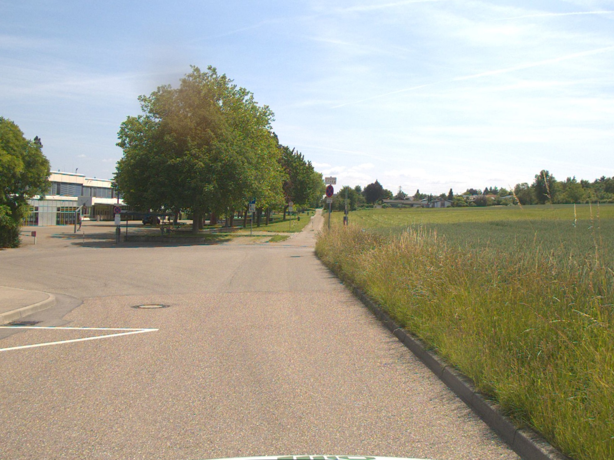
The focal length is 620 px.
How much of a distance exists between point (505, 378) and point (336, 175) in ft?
82.6

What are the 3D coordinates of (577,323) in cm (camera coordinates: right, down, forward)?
(210, 69, 485)

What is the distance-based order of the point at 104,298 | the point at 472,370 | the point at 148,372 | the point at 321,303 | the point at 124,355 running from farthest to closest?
the point at 104,298 → the point at 321,303 → the point at 124,355 → the point at 148,372 → the point at 472,370

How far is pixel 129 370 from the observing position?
6.61 m

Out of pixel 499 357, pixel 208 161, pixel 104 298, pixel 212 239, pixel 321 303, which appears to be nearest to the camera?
pixel 499 357

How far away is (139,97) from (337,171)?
39.6 m

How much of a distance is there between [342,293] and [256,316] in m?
3.91

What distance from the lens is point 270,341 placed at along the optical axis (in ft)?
27.2

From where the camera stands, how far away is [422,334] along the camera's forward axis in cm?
786

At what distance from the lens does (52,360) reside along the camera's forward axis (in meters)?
6.92

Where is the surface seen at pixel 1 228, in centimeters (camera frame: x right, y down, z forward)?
(-2256, -11, 4523)

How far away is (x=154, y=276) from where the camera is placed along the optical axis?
20417 mm

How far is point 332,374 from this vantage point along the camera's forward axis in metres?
6.59

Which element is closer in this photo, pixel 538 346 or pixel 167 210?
pixel 538 346

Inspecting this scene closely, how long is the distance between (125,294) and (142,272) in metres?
7.27

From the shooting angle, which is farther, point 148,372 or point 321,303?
point 321,303

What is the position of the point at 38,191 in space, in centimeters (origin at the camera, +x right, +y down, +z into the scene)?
(-2023, -275, 4627)

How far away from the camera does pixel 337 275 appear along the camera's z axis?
736 inches

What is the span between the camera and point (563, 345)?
199 inches

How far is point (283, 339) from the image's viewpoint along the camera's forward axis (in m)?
8.57

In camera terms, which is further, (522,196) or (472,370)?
(472,370)

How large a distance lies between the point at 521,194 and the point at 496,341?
1.76 meters

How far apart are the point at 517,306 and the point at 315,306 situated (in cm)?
659
